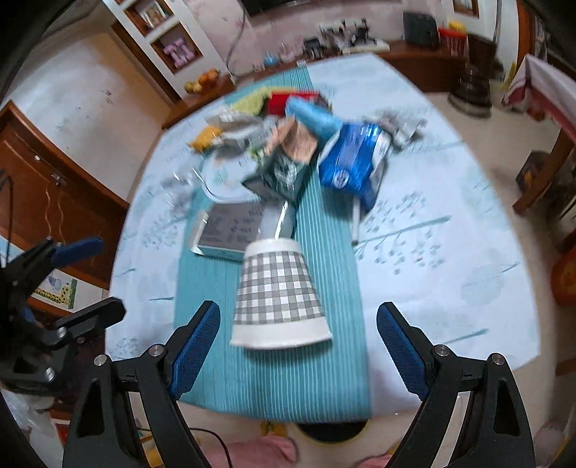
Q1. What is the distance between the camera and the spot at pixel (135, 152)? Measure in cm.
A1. 191.6

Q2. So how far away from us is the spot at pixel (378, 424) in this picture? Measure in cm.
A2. 58.9

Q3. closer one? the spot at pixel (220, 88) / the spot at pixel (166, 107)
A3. spot at pixel (220, 88)

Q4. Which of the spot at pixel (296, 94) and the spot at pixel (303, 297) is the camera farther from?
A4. spot at pixel (296, 94)

